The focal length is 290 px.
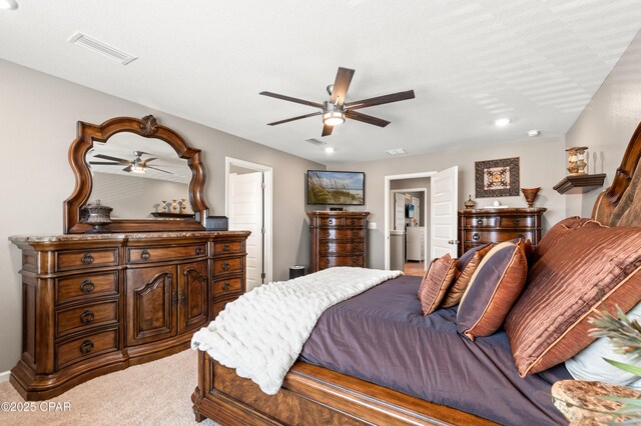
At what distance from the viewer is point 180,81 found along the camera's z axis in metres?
2.60

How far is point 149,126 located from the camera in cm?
314

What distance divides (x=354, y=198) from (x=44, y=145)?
446 centimetres

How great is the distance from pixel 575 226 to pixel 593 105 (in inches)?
77.0

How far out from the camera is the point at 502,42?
2002mm

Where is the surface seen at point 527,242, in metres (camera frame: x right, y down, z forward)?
(1.14, 0.16, 1.62)

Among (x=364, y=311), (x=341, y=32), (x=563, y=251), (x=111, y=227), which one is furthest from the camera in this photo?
(x=111, y=227)

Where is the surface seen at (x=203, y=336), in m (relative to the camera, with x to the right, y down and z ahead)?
(-0.66, 0.70, 1.66)

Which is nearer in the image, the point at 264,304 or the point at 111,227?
the point at 264,304

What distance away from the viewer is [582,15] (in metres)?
1.75

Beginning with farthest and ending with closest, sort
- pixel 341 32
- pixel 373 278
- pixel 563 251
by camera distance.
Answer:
pixel 373 278
pixel 341 32
pixel 563 251

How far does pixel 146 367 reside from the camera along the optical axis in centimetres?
241

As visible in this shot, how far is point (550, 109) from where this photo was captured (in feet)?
10.3

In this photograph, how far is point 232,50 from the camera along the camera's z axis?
2.14 m

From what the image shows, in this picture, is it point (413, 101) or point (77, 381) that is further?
point (413, 101)

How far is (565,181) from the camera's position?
8.93 ft

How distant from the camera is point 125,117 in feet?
9.74

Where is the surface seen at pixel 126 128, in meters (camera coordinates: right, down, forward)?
(-1.96, -0.86, 2.98)

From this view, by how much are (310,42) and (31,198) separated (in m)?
2.54

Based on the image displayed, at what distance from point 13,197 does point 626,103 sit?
464 cm

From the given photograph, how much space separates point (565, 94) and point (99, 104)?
4.41 meters

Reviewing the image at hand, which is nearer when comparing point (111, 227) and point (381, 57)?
point (381, 57)

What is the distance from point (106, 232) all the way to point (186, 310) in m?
1.05
